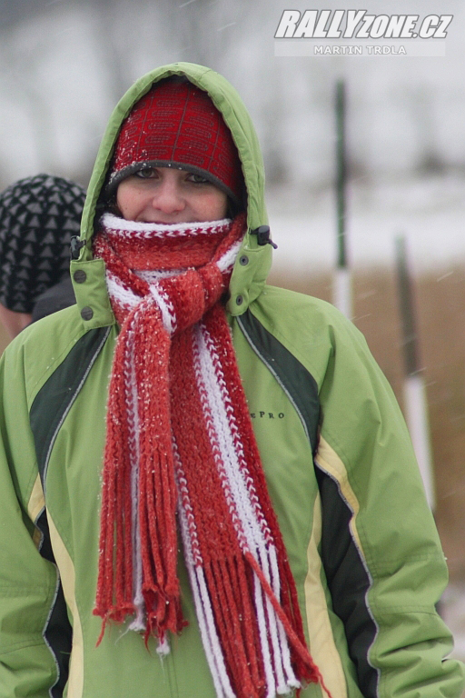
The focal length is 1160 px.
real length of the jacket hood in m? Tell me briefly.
close to 0.35 meters
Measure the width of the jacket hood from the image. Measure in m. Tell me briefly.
Maybe 0.23 meters.
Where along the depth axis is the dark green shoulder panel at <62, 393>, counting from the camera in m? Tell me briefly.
Around 1.43 meters.
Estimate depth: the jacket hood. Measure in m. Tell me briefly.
1.48 meters, roughly.
